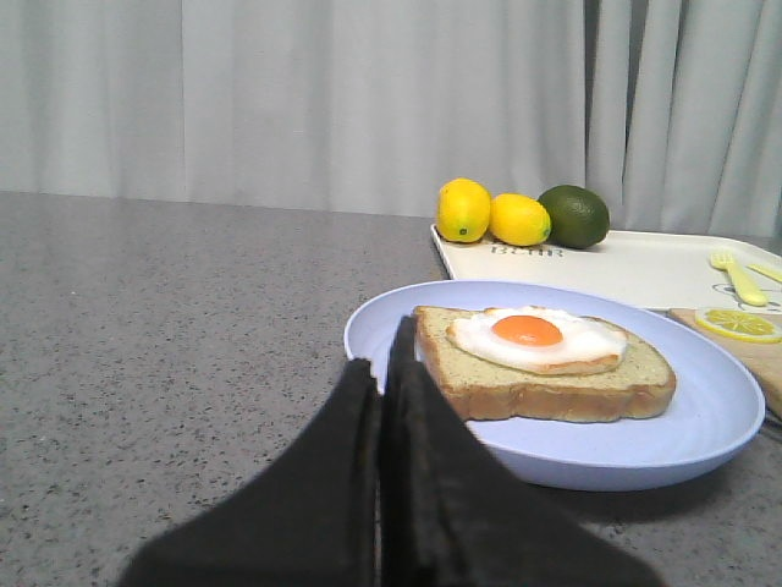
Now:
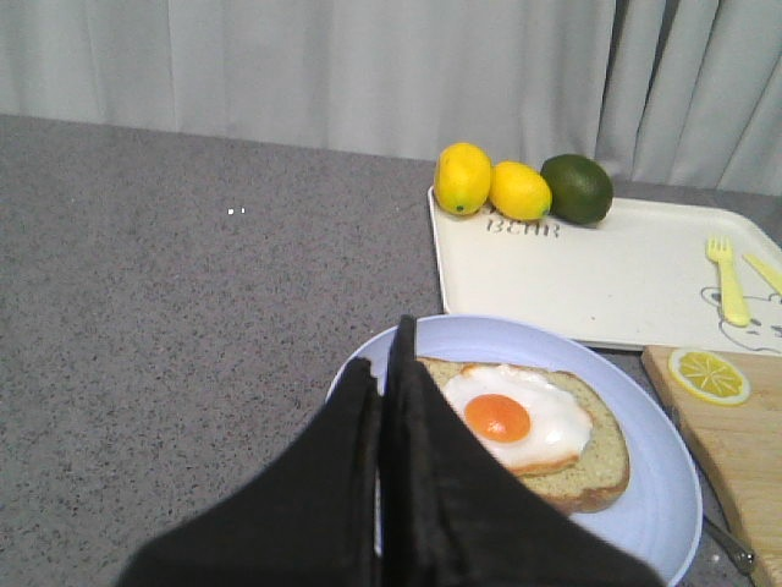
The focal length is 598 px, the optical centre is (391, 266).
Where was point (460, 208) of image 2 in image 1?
[463, 231]
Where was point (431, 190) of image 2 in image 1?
[433, 225]
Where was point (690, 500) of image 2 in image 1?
[749, 394]
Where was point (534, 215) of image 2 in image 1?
[536, 238]
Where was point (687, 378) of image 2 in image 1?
[716, 324]
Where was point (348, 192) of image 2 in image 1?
[353, 234]
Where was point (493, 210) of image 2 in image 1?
[495, 241]
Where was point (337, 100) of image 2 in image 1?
[338, 163]
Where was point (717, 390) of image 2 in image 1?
[750, 331]
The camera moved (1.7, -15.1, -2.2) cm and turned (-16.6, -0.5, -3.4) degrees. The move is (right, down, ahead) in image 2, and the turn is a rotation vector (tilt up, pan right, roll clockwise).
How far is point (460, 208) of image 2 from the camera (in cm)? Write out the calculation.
Same point in image 1: (463, 231)
Lens distortion: small
Without the rotation = (463, 231) rotated by (16.6, 0.5, 3.4) degrees = (480, 54)
Shift in y = 54 - 208 = -154 px
Pixels from centre = 54 - 266 = -212 px
Depth = (focal length * move down - pixels from centre * move ahead) / shift = (598 * (-15.1) - (-212) * (-2.2)) / (-154) = (-9029.8 - 466.4) / (-154) = -9496.2 / (-154) = 61.7 cm
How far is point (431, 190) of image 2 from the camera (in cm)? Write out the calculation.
Same point in image 1: (433, 225)
Lens distortion: small
Without the rotation = (433, 225) rotated by (16.6, 0.5, 3.4) degrees = (449, 45)
Shift in y = 45 - 190 = -145 px
Pixels from centre = 45 - 266 = -221 px
Depth = (focal length * move down - pixels from centre * move ahead) / shift = (598 * (-15.1) - (-221) * (-2.2)) / (-145) = (-9029.8 - 486.2) / (-145) = -9516 / (-145) = 65.6 cm
